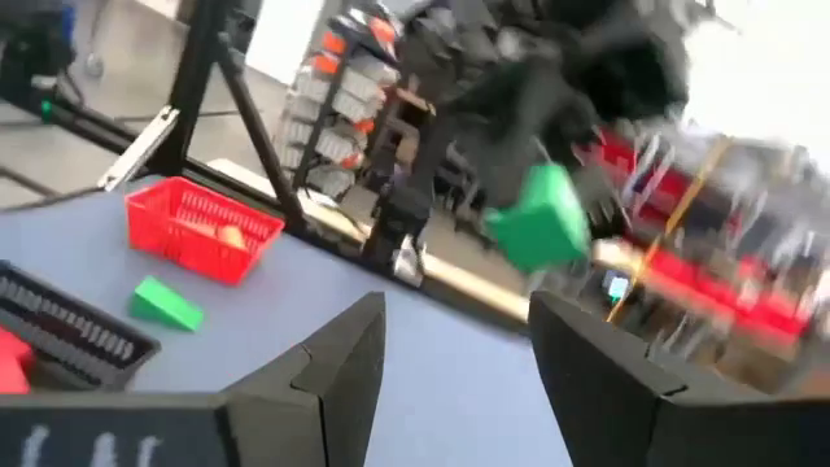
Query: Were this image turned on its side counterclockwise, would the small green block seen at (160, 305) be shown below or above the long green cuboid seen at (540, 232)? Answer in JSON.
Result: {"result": "below"}
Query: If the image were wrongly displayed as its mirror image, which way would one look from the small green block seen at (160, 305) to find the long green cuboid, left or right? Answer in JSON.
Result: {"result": "left"}
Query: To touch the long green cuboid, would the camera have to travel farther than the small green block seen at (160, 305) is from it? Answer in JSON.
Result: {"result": "no"}
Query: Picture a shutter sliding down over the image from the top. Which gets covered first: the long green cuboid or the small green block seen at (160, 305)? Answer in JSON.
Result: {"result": "the long green cuboid"}
